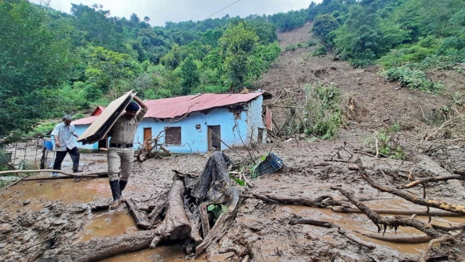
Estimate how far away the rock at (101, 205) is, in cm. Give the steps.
Opposite edges: (90, 206), (111, 202)
Actual size ≈ 38.1 cm
Size in the image = √((111 - 90)² + (206 - 202)²) = 21 px
Focal length ≈ 200 px
Distance = focal length · actual size / size in the image = 200 · 38.1 / 21 = 362.9 cm
